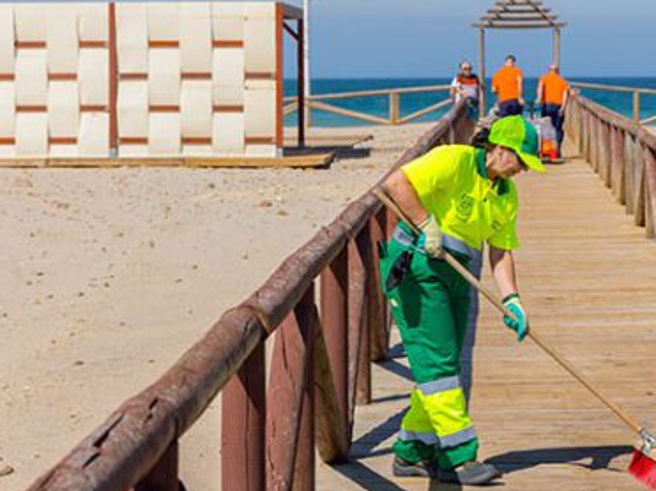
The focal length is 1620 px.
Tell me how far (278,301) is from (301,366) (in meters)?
0.54

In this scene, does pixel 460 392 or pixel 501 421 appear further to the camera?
pixel 501 421

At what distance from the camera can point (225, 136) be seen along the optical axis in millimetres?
25817

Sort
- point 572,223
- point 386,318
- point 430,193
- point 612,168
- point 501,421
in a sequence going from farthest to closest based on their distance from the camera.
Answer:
1. point 612,168
2. point 572,223
3. point 386,318
4. point 501,421
5. point 430,193

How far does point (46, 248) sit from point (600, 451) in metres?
11.5

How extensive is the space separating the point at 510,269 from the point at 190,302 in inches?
309

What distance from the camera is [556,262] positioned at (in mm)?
13523

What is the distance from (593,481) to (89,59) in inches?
794

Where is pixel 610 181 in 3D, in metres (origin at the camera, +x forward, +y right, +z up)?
(20.26, 3.57, 0.82)

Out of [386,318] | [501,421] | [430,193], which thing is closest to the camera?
[430,193]

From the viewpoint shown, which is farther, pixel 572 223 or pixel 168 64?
pixel 168 64

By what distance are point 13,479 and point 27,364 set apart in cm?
285

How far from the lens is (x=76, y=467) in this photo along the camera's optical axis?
2.94 m

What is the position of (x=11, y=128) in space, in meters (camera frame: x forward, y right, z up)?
(26.38, -5.04, 1.88)

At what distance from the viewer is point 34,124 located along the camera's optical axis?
26.3 meters

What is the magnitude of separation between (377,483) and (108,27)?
19.9 meters

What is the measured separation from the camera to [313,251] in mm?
5981

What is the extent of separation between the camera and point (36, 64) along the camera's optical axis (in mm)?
26054

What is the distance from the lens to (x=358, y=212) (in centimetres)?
741

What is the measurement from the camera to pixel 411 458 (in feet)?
21.7

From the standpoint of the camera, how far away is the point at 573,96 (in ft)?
94.2

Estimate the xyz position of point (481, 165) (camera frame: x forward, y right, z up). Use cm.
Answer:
(645, 61, 32)

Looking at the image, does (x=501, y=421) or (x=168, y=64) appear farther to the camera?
(x=168, y=64)
